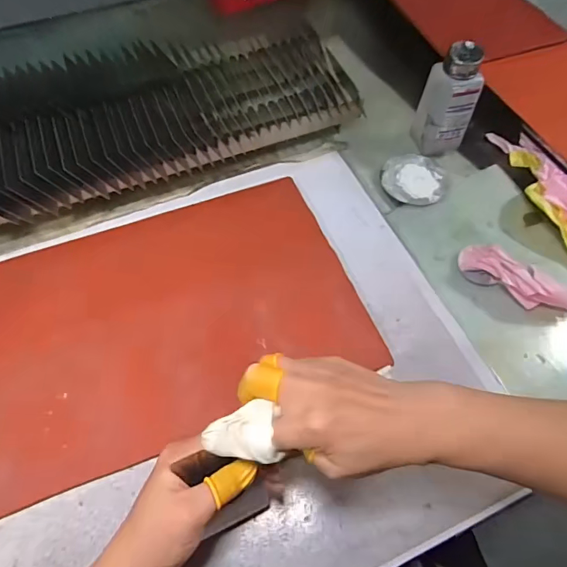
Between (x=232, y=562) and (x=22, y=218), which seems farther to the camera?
(x=22, y=218)

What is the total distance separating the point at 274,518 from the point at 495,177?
1.598 feet

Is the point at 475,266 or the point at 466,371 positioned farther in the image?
the point at 475,266

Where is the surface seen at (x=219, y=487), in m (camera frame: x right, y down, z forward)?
(-0.041, 0.130, 0.275)

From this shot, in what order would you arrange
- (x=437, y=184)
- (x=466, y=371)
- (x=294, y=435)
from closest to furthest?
(x=294, y=435), (x=466, y=371), (x=437, y=184)

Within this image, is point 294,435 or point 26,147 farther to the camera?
point 26,147

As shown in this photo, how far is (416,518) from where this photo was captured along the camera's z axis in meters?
0.36

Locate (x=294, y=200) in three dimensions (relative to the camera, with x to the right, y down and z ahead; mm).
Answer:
(13, -100, 524)

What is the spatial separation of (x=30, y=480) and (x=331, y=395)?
283mm

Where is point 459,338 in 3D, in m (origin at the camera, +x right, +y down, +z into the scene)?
(0.178, 0.056, 0.436)

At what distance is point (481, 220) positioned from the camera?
527mm

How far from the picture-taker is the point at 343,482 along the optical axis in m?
0.37

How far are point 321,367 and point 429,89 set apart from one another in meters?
0.40

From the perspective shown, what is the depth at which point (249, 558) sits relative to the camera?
0.34 metres

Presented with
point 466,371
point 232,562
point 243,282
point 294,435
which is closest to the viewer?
point 294,435

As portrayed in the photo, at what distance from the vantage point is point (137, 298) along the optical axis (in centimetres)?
45.3

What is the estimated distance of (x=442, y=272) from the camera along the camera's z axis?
1.619 ft

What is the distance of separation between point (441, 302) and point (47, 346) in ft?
1.34

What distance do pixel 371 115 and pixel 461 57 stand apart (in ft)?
0.55

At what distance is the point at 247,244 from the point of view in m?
0.49

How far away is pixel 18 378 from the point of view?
411mm

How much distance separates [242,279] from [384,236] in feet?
0.58

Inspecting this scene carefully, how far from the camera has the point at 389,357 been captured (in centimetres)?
42.0
